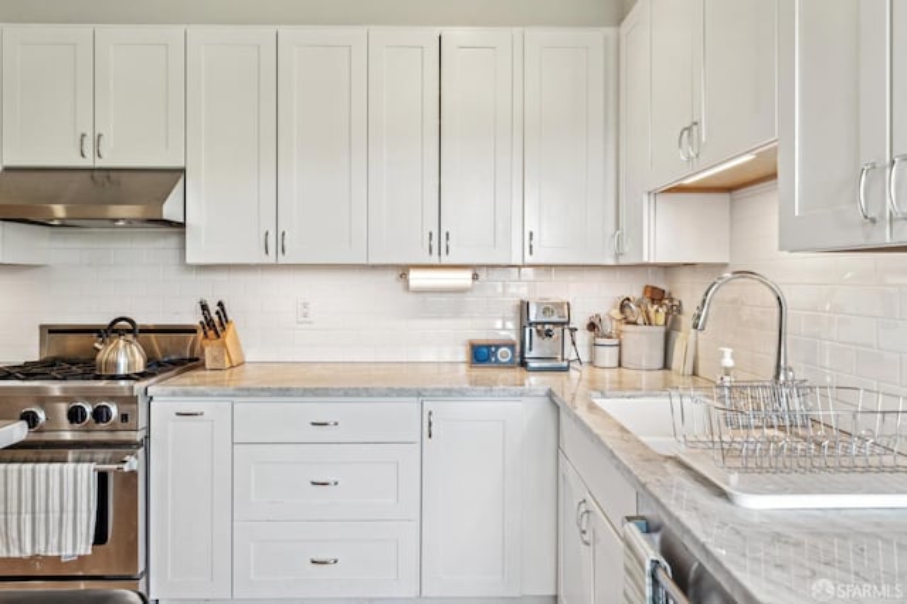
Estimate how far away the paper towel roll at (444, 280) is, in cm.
301.4
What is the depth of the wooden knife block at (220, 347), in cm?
289.8
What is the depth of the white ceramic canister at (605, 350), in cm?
301.0
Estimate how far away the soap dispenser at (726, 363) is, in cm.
209.8
